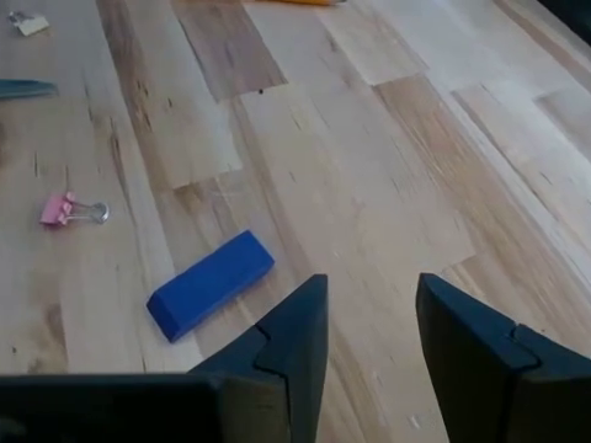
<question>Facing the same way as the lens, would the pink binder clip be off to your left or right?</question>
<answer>left</answer>
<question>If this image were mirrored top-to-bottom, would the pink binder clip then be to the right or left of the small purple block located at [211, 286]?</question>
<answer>left</answer>
